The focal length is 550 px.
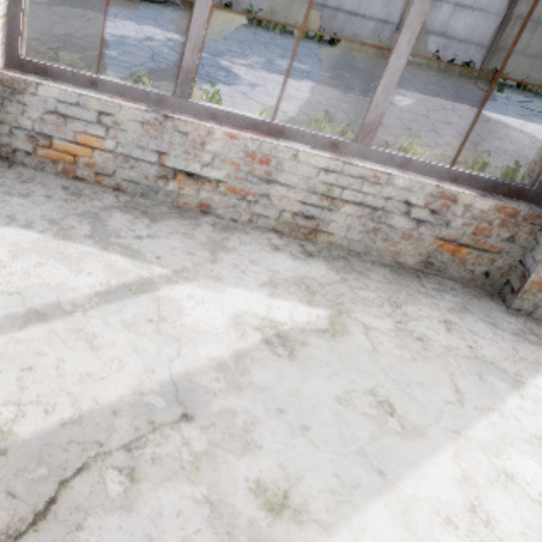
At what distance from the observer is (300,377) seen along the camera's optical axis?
3.08 m

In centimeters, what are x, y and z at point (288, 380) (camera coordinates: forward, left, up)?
(303, -6, -54)

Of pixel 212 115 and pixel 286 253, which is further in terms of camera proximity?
pixel 286 253

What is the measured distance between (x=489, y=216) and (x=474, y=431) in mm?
1558

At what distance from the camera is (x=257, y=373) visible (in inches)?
118

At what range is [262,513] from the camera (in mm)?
2402

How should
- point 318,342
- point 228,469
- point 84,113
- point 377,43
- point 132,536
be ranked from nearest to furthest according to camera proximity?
point 132,536, point 228,469, point 318,342, point 84,113, point 377,43

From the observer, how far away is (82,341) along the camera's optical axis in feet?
9.01

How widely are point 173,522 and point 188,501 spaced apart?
4.2 inches

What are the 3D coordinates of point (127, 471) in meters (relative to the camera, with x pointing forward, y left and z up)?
(2.32, 0.61, -0.80)

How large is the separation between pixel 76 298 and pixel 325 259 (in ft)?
6.13

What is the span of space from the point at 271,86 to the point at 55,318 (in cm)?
955

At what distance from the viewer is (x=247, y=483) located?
2482 millimetres

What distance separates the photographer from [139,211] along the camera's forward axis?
3.84 metres

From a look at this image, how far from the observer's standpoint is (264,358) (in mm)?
3099

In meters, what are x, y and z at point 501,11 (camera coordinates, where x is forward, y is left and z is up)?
(16.92, -6.79, 7.91)

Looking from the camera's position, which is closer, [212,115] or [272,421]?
[272,421]

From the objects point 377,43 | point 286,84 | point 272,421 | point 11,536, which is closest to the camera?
point 11,536

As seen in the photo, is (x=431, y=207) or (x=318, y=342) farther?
(x=431, y=207)

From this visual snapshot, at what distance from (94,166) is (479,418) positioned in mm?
2858

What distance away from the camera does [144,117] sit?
11.8 ft

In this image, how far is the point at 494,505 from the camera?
9.41 ft

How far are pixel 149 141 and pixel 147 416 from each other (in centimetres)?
198
